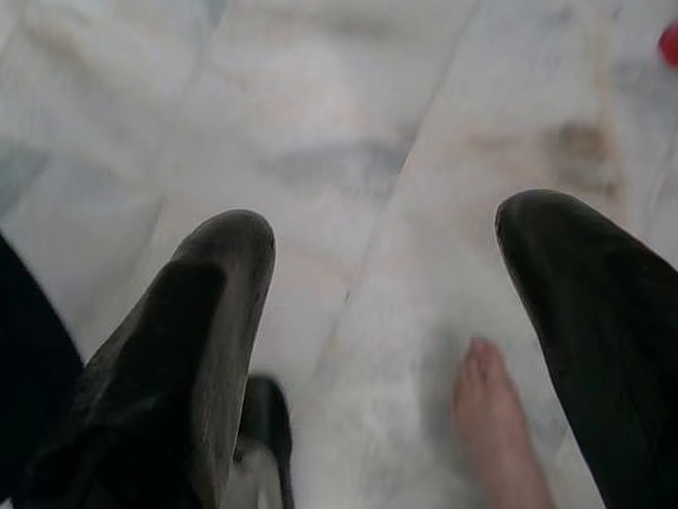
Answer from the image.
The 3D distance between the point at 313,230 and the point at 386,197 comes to 111 mm.
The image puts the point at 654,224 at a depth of 752 mm.
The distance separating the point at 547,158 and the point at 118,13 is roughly 661 mm.
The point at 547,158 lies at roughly 742 mm from the camera.
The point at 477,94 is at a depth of 743 mm.
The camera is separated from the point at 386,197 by 711 mm.
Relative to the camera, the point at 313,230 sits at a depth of 698 mm.
